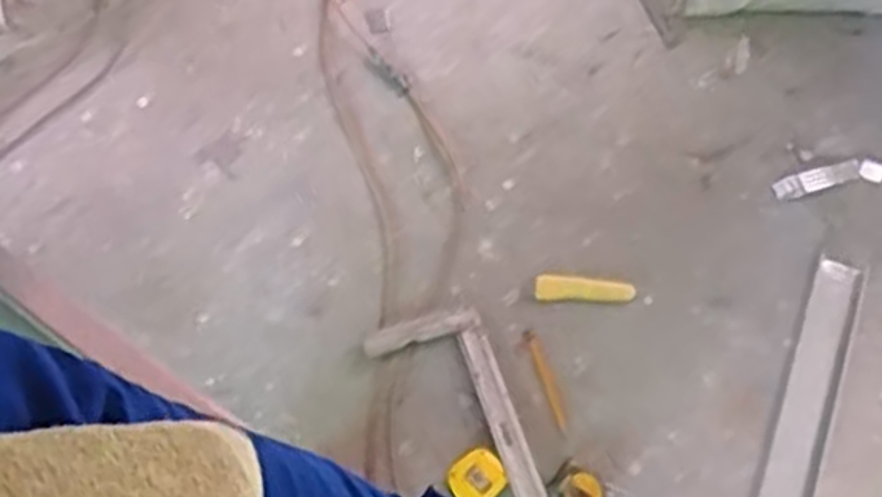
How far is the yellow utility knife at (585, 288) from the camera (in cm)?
144.4
